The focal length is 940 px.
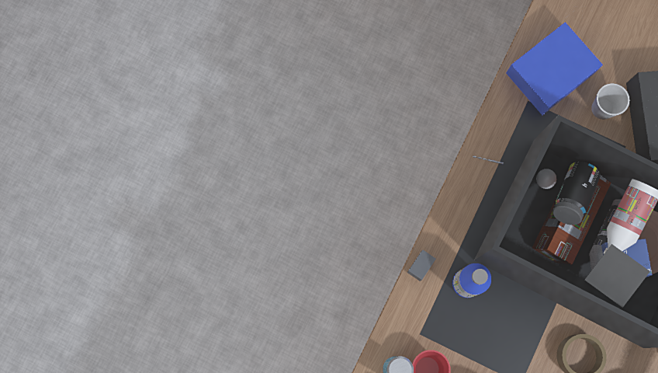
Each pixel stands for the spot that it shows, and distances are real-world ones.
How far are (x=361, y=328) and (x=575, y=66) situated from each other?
3.675 feet

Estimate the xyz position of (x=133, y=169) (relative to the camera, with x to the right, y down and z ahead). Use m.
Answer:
(-0.601, -0.054, 2.890)

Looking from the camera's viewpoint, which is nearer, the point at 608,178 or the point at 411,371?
the point at 411,371

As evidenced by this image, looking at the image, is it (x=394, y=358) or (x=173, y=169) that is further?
(x=173, y=169)

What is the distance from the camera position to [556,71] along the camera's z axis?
2.031m

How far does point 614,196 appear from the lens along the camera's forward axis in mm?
2045

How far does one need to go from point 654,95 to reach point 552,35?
0.250 metres

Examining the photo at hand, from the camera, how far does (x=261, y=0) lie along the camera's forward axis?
117.68 inches

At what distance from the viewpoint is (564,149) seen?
1.995 meters

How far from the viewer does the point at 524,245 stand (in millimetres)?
2024

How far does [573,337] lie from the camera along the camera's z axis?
194.6cm

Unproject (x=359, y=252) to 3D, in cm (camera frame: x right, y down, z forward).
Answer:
(9.3, 20.1, 284.7)

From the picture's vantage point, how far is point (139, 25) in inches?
117.01

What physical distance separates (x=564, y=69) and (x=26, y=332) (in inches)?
68.78

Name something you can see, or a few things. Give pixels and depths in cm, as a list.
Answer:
- cup (610,102): 208.1 cm
- block (421,265): 197.9 cm

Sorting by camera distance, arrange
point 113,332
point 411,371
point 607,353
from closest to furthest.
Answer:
point 411,371
point 607,353
point 113,332

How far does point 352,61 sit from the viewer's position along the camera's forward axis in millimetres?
2954

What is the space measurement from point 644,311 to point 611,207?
236mm
